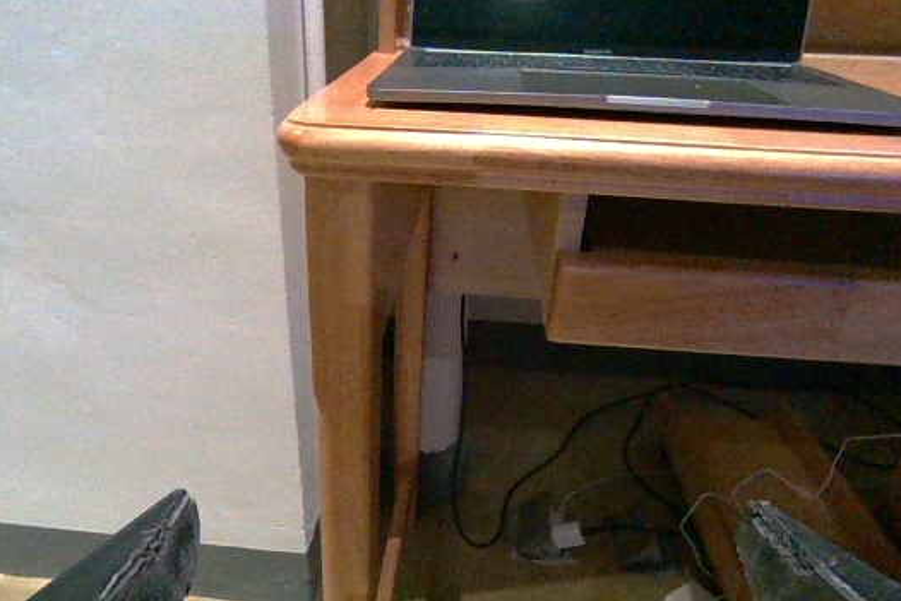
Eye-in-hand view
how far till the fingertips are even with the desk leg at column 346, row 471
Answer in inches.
approximately 11.1 inches
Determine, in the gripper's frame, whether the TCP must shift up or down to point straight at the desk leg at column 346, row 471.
down
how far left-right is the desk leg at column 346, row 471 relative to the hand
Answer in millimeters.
left by 48 millimeters
